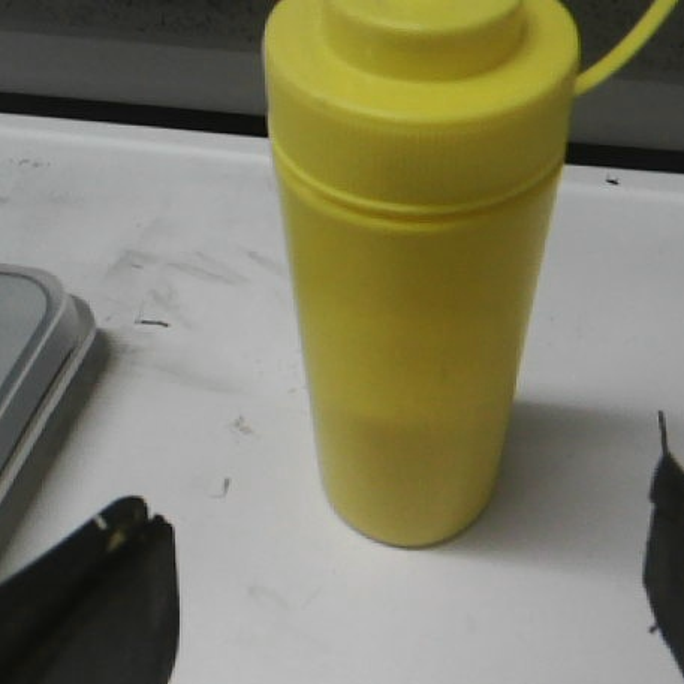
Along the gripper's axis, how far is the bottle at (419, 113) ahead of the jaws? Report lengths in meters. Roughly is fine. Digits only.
0.03
